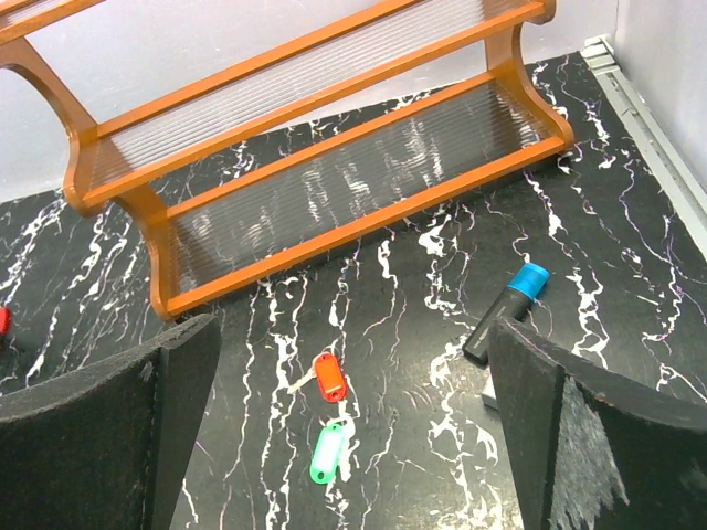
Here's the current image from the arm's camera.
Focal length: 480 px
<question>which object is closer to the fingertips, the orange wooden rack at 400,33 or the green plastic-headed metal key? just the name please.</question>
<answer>The green plastic-headed metal key</answer>
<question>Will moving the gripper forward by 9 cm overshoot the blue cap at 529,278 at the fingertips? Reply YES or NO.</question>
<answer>NO</answer>
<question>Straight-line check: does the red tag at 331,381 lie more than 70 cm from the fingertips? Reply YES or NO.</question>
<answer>NO</answer>
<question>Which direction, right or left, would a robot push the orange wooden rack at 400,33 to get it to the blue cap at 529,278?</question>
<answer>Right</answer>
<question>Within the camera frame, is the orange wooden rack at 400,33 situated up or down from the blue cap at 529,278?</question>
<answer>Up</answer>
